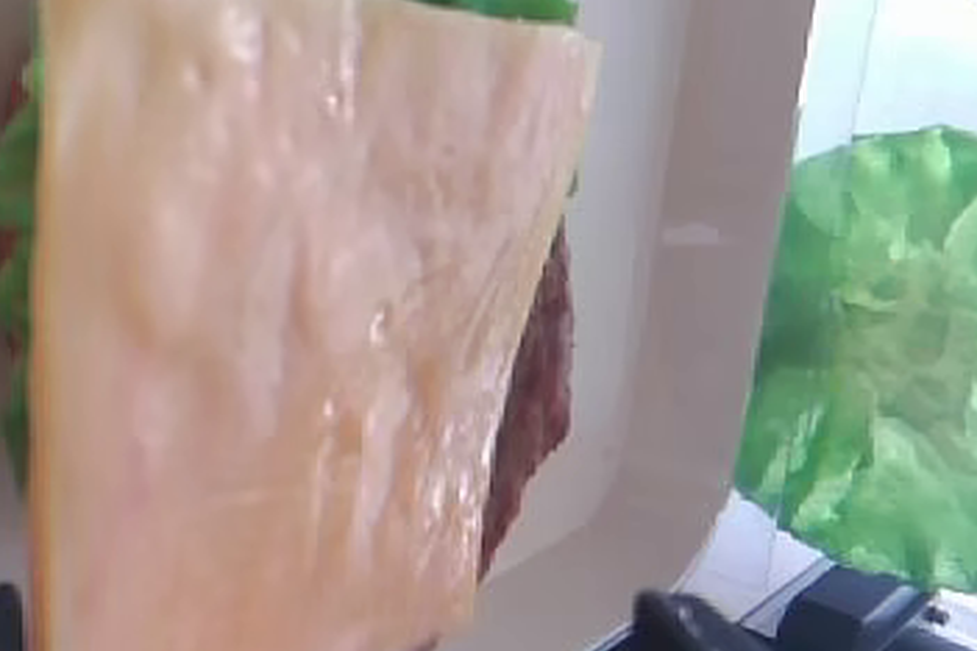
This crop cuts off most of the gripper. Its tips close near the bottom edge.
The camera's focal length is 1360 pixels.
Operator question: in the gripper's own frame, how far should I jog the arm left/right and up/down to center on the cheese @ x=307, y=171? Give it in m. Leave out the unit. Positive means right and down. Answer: -0.002, -0.035
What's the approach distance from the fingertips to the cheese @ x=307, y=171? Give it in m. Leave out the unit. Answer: 0.031
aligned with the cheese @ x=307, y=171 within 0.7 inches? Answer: No
